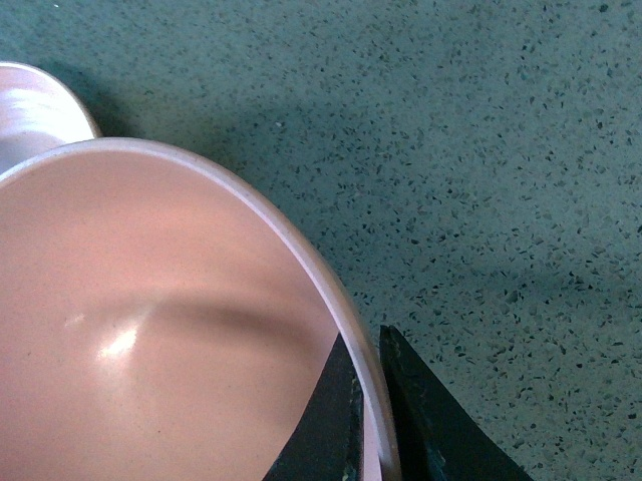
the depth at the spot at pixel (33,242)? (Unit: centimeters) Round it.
12 centimetres

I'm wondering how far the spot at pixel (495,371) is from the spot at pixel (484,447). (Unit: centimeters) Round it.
10 centimetres

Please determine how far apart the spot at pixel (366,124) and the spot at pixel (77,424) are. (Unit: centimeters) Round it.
16 centimetres

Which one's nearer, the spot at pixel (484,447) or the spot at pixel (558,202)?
the spot at pixel (484,447)

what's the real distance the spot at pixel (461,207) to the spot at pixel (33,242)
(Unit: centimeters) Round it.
15 centimetres

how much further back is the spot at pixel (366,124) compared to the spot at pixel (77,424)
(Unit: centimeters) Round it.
5 centimetres

